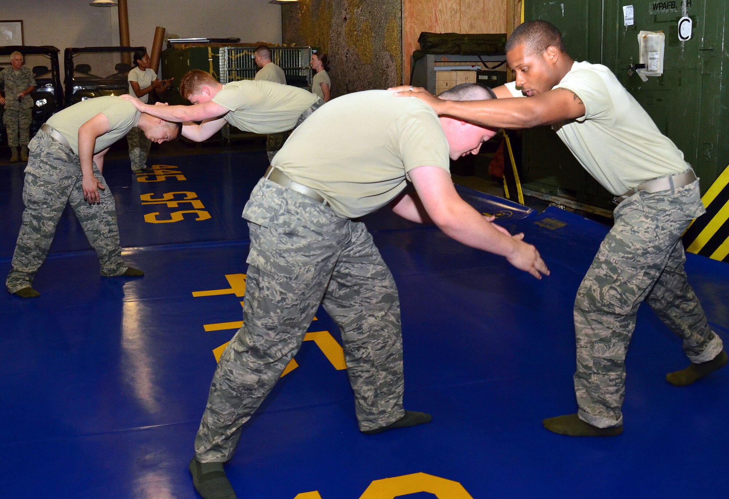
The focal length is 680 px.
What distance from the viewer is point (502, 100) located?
237 cm

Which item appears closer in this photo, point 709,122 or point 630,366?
point 630,366

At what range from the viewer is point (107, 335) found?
4.02 m

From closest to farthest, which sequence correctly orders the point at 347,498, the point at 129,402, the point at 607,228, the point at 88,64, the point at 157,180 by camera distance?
the point at 347,498, the point at 129,402, the point at 607,228, the point at 157,180, the point at 88,64

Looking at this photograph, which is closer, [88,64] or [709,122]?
[709,122]

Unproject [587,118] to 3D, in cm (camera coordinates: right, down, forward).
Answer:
(84, -50, 259)

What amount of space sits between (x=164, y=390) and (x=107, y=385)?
313mm

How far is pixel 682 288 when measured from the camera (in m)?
3.08

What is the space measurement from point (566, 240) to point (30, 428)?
4.47m

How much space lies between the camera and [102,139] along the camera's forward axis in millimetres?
4531

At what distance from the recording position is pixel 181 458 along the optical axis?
273 centimetres

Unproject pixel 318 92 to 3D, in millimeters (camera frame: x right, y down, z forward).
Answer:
(-785, -2657, 11562)

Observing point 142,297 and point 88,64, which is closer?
point 142,297

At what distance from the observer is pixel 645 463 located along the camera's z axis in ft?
8.74

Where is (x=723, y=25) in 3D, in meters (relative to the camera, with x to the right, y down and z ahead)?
(2.60, -1.62, 4.96)

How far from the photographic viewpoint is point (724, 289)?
4.59m

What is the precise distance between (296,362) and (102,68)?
38.9ft

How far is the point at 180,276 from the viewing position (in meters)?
5.17

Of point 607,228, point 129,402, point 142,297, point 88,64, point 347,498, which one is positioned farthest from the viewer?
point 88,64

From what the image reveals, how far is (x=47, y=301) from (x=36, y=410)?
169 centimetres

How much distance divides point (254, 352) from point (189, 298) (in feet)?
7.88

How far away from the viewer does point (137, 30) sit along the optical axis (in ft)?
56.1

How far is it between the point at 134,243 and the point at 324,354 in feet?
10.0
